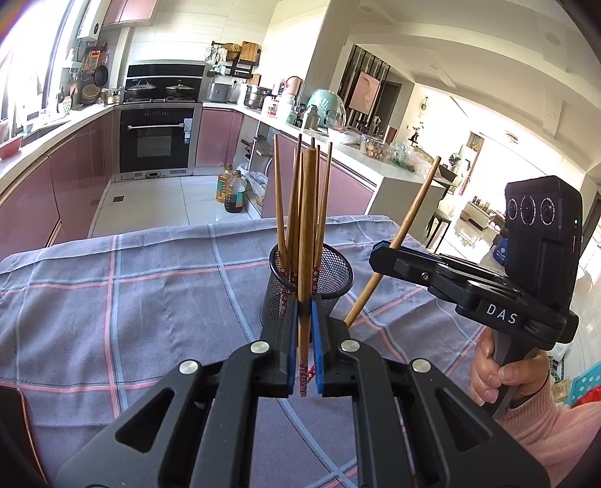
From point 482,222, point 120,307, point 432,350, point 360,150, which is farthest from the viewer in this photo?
point 482,222

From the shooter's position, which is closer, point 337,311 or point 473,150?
point 337,311

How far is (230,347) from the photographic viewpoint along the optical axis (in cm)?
22.6

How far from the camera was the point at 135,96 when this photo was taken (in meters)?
1.421

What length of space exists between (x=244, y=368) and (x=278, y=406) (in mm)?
170

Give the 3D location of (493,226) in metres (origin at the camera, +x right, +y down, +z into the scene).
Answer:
(4.017, -0.337, 3.624)

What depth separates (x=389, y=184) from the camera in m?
0.772

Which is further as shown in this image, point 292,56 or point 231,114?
point 231,114

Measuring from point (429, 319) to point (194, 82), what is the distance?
106.47 inches

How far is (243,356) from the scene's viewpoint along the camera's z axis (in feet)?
0.238

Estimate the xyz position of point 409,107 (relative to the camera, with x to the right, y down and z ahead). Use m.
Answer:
(2.136, -2.715, 3.699)

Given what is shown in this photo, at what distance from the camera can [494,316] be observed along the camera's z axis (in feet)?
0.282

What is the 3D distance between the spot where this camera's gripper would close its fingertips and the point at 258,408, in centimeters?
14.1

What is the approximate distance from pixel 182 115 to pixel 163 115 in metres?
0.187

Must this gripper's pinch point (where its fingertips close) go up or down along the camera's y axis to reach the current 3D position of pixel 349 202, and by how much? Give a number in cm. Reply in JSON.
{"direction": "up", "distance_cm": 19.5}

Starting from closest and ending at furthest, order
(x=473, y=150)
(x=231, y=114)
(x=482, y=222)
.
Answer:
(x=231, y=114) → (x=482, y=222) → (x=473, y=150)

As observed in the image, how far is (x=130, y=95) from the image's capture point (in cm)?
139.3

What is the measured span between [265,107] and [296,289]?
194.5 cm

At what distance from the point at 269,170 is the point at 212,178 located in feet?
3.303

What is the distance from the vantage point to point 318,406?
0.640 feet

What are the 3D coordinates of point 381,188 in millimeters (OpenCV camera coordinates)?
(274, -191, 762)

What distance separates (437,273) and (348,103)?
3764 millimetres

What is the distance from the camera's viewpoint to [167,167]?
194.5 centimetres

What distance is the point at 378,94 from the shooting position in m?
3.365

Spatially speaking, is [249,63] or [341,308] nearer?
[341,308]

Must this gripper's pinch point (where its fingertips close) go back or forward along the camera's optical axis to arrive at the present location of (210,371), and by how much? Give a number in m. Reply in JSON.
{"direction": "back", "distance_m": 0.062}

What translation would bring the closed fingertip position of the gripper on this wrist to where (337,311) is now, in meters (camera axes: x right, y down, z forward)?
(0.049, 0.062, 0.181)
